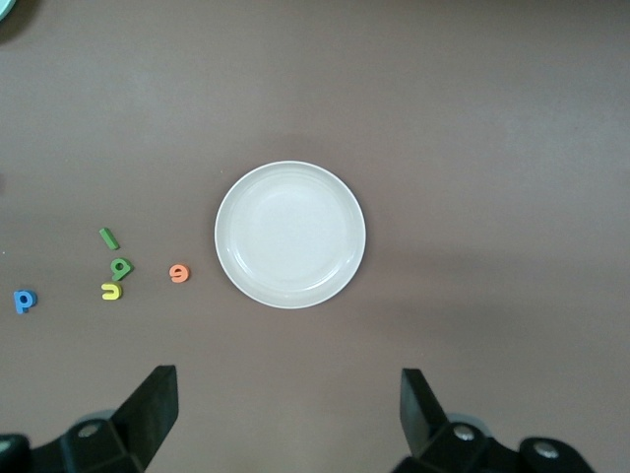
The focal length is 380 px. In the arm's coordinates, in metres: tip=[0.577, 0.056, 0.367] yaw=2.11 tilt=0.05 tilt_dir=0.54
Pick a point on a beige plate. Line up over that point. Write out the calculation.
Beige plate: pixel (290, 234)
Spot straight below the gripper: (306, 237)
Gap right in the picture ~ -0.022 m
Gap up in the picture ~ 0.006 m
Picture right, in the arm's axes = (cos(yaw), sin(yaw)) = (cos(2.11), sin(2.11)) = (-0.513, 0.858)
Picture up, in the arm's axes = (-sin(yaw), cos(yaw)) = (-0.858, -0.513)
Move = gap right * picture right + gap up * picture up = -0.022 * (-0.513, 0.858) + 0.006 * (-0.858, -0.513) = (0.006, -0.022) m
Goal = tip + move = (0.577, 0.056) + (0.006, -0.022) = (0.583, 0.034) m
Distance to move = sqrt(0.006**2 + (-0.022)**2) = 0.023 m
Already lined up (within 0.02 m)? 0.023 >= 0.02, so no
